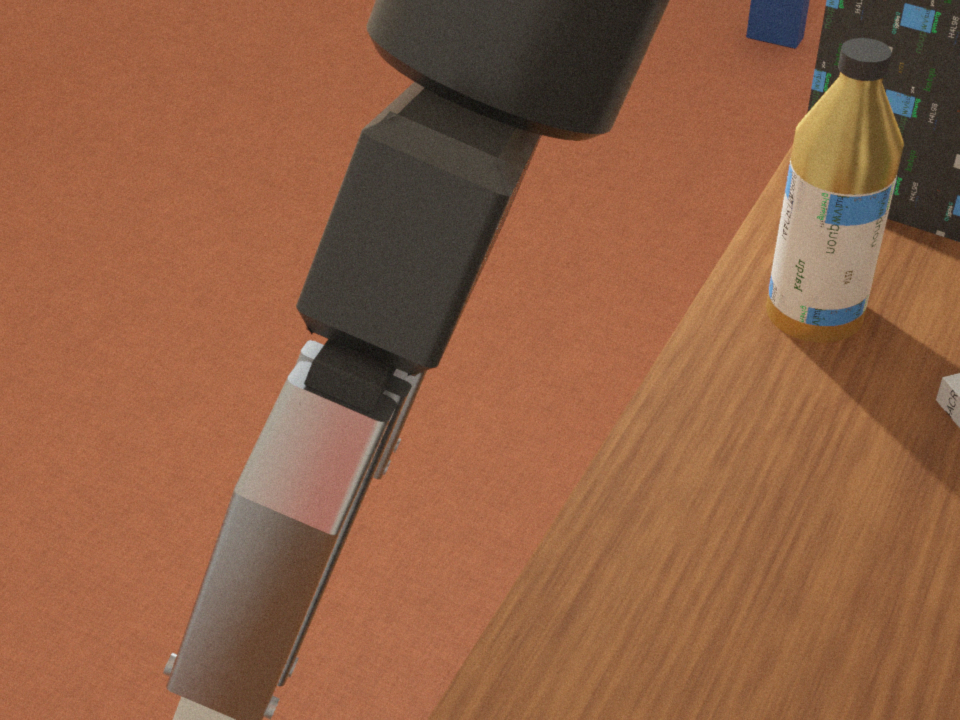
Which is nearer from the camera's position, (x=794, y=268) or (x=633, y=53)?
(x=633, y=53)

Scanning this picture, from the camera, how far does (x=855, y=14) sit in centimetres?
98.1

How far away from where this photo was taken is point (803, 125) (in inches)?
34.71

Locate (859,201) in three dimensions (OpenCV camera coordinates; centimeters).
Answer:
(24.1, -10.1, 87.6)

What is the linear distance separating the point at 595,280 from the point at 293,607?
2.120 metres

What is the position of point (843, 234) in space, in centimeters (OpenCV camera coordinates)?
(23.5, -8.1, 89.3)

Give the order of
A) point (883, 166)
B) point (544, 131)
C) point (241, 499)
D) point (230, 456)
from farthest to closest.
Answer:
point (230, 456)
point (883, 166)
point (544, 131)
point (241, 499)

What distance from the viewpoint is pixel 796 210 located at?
0.902 m

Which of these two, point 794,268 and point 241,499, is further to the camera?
point 794,268

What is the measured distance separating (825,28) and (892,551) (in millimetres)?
400

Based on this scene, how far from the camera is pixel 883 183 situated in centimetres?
87.4

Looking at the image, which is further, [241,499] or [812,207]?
[812,207]

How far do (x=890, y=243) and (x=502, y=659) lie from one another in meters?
0.482

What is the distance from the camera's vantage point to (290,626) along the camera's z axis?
0.260 metres

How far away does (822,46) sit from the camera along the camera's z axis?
39.74 inches

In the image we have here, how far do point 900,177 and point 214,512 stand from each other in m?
1.210

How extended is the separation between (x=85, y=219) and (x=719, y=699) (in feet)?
6.578

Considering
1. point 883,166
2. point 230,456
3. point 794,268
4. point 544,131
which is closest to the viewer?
point 544,131

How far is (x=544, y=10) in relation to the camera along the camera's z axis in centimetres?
26.0

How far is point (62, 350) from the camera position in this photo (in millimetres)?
2229

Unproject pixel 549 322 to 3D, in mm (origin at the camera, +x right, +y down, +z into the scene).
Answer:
(115, -62, 2274)

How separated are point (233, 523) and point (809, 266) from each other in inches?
28.45

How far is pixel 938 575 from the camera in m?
0.798
